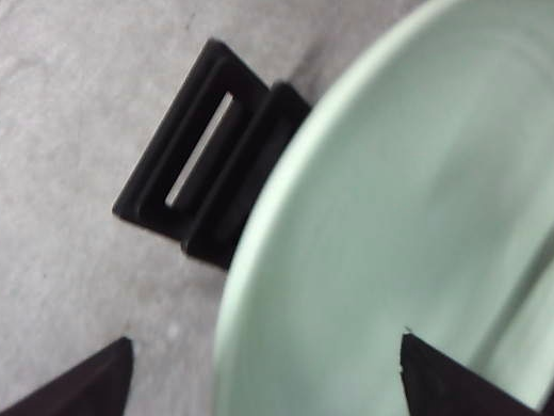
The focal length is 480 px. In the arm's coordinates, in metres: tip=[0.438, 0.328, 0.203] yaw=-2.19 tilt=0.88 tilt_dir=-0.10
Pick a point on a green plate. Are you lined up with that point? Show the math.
Green plate: pixel (428, 206)
Going straight down, the gripper lands at: (269, 351)
Offset right in the picture ≈ 0.036 m
Offset up in the picture ≈ 0.048 m
Picture right, in the arm's axes = (cos(yaw), sin(yaw)) = (cos(-2.19), sin(-2.19)) = (-0.580, -0.814)
Picture up, in the arm's axes = (-sin(yaw), cos(yaw)) = (0.814, -0.580)
Move = offset right × picture right + offset up × picture up = 0.036 × (-0.580, -0.814) + 0.048 × (0.814, -0.580) = (0.018, -0.057) m
Goal = tip + move = (0.438, 0.328) + (0.018, -0.057) = (0.456, 0.271) m
Distance to move = √(0.018² + (-0.057)²) = 0.060 m
Lined up (within 0.02 m)? 0.060 ≥ 0.02, so no
